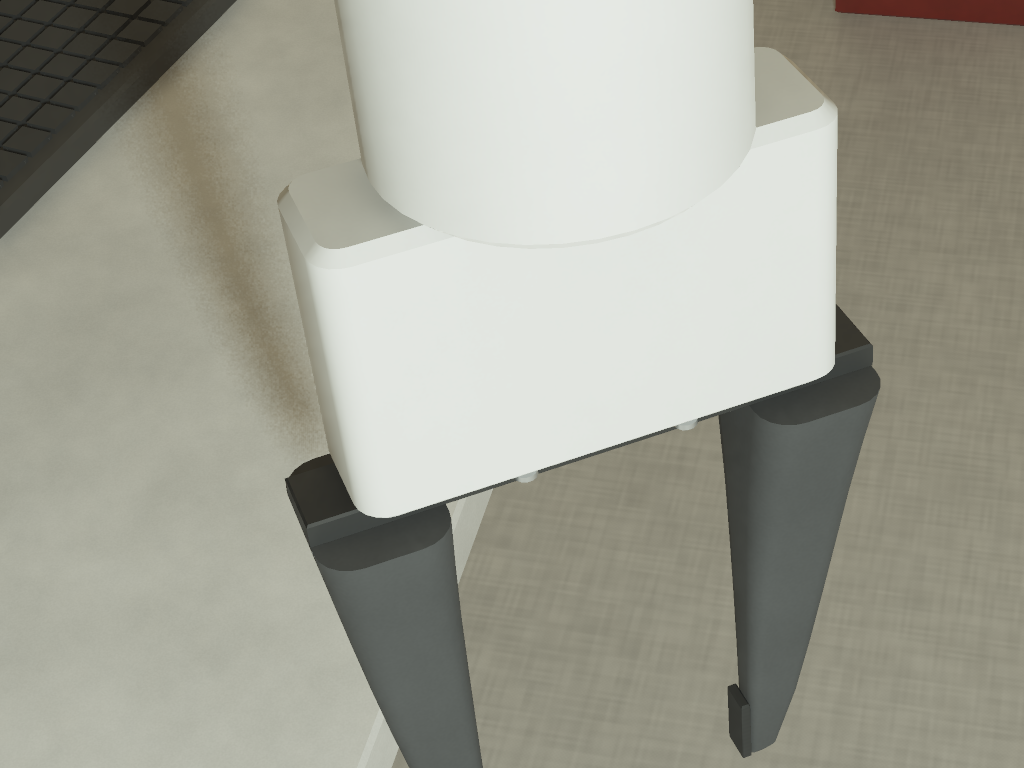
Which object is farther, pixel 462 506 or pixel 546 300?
pixel 462 506

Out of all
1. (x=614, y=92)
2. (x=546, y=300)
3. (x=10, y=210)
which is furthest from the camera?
(x=10, y=210)

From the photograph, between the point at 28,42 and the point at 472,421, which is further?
the point at 28,42

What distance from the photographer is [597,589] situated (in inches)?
59.96

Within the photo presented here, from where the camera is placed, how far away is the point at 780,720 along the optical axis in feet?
1.547

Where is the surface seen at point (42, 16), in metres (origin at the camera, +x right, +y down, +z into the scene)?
(-0.234, -0.183, 0.983)

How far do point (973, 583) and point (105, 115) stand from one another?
834 mm

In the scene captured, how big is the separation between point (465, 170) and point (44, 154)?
61.9cm

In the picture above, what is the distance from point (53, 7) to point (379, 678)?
66.4 cm

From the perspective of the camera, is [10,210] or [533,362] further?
[10,210]

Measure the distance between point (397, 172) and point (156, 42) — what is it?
663 millimetres

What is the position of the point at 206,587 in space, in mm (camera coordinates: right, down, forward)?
(-111, 74, 717)

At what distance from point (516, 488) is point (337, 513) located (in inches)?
48.50

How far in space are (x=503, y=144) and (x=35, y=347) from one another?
545 millimetres

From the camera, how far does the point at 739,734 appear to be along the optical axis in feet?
1.549

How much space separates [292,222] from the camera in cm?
34.7

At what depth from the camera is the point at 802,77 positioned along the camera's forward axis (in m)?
0.365

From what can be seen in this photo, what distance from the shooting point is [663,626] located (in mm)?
1491

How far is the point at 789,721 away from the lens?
1417mm

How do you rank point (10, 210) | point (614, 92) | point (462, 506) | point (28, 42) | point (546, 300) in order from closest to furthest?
point (614, 92) < point (546, 300) < point (462, 506) < point (10, 210) < point (28, 42)

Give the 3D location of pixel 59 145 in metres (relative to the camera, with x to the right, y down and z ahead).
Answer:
(-0.207, -0.109, 0.905)

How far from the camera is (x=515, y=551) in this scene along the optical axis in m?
1.558

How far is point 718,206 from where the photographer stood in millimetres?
358
